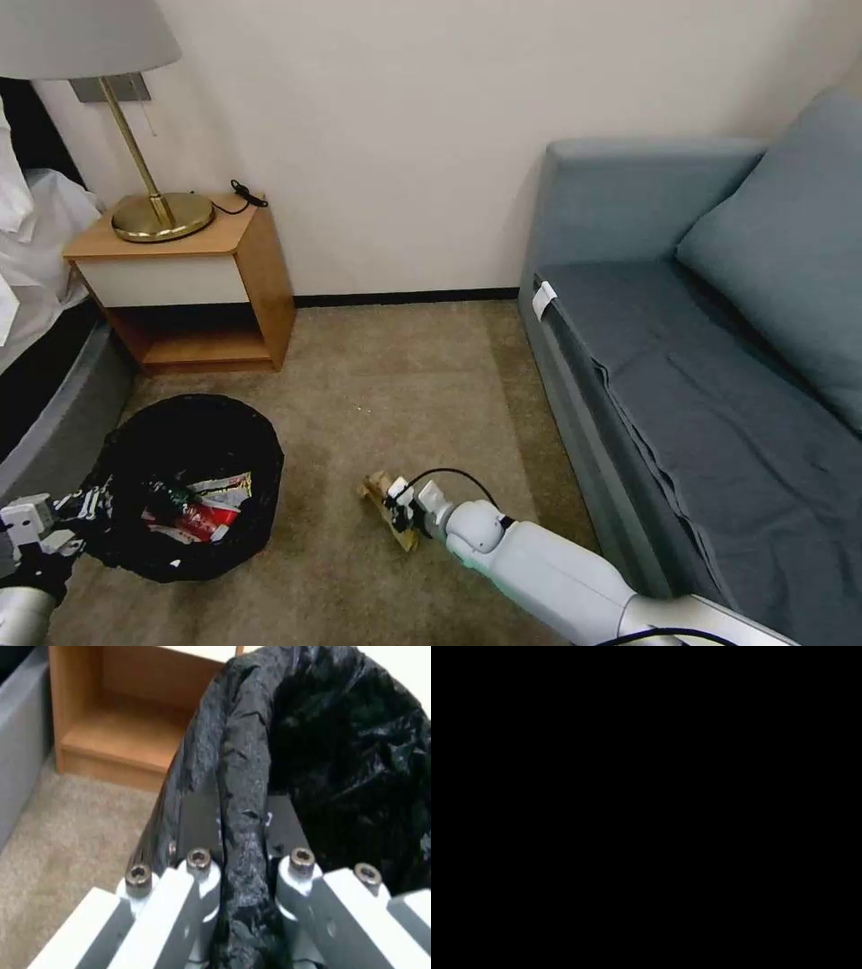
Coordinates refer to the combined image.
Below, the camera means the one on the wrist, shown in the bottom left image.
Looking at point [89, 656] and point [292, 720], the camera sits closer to point [292, 720].
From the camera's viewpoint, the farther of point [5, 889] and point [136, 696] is point [136, 696].
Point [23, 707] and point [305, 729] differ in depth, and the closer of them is point [305, 729].
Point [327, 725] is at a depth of 19.6 cm.
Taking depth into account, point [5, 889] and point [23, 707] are 25.8 cm apart.
